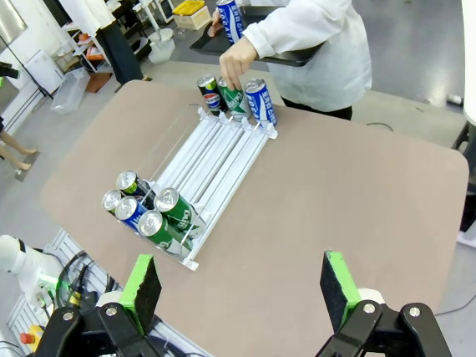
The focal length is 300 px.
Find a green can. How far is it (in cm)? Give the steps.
Pixel: (182, 215)
Opposite edges: (170, 223), (189, 204)
Size in the image = √((189 - 170)² + (223 - 204)²) = 27 px
True size ≈ 5.1 cm
Depth = focal length × true size / size in the image = 300 × 5.1 / 27 = 56.7 cm
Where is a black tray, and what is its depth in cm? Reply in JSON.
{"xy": [208, 45], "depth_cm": 84.0}
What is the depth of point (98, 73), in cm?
319.7
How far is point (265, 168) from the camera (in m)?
0.69
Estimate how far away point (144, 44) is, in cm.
304.7
